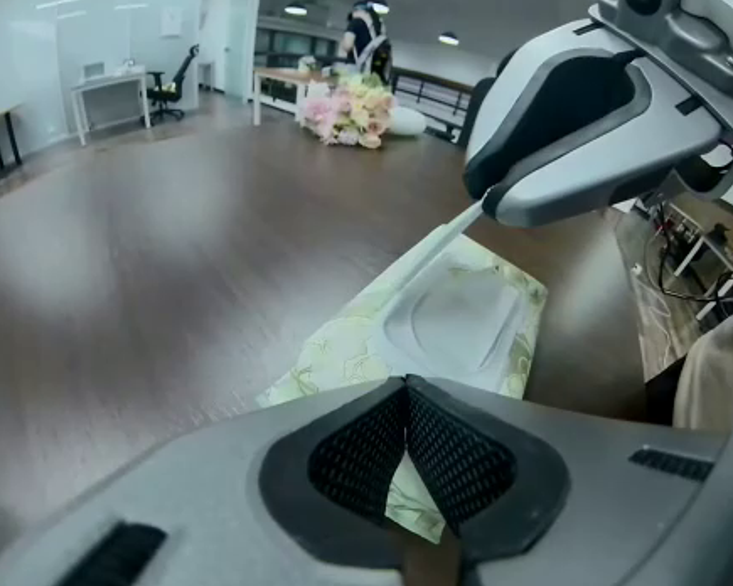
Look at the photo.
distance from camera to the lid @ (470, 308)?
Roughly 0.14 m.
Depth reading at point (599, 406)?
It's roughly 0.16 m from the lens.
How distant is point (580, 44) from the lid @ (470, 308)?
Straight line: 0.15 m.
closer one? point (223, 277) / point (420, 127)
Point (223, 277) is nearer.
need distance point (420, 127) to point (599, 406)
About 0.75 m.
How far does the camera sit from point (580, 44)?
Close to 0.06 m.
Say how far point (450, 213) is from point (465, 305).
Around 0.24 m, point to point.
Is point (450, 213) more remote from the camera than point (465, 305)? Write 1 for yes and 0 for no.
1
